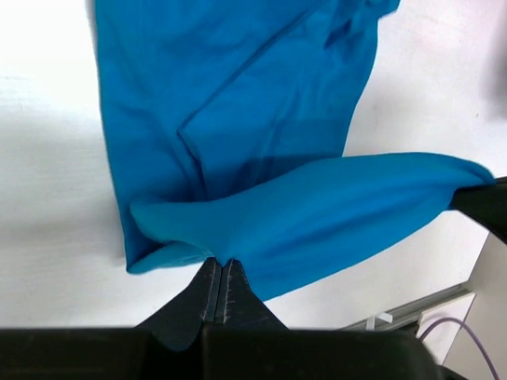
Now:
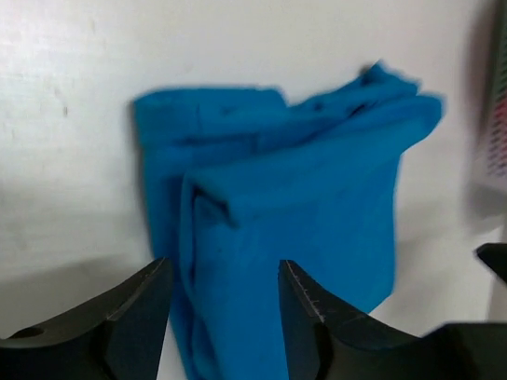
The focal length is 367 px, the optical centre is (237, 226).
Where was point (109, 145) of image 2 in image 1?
out of view
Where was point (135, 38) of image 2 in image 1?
out of view
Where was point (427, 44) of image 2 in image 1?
out of view
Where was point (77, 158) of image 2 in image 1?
out of view
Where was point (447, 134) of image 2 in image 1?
out of view
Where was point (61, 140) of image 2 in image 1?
out of view
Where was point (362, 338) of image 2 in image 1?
on the gripper
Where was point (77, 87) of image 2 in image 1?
out of view
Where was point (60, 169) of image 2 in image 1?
out of view
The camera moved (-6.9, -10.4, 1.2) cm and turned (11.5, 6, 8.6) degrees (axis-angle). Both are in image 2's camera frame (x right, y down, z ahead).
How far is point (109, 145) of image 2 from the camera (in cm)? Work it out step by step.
In image 1: out of view, so can't triangulate
Depth by eye ≈ 17.6 cm
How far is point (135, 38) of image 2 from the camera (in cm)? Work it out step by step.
In image 1: out of view, so can't triangulate
Depth by eye ≈ 17.4 cm
